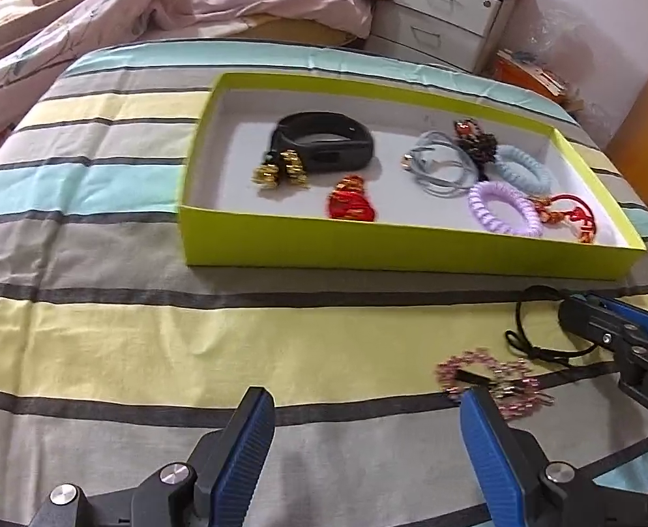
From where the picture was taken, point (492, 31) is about 1.04 metres away.
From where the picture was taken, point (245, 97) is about 0.26 metres away.
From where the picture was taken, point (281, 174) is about 0.22 metres away.
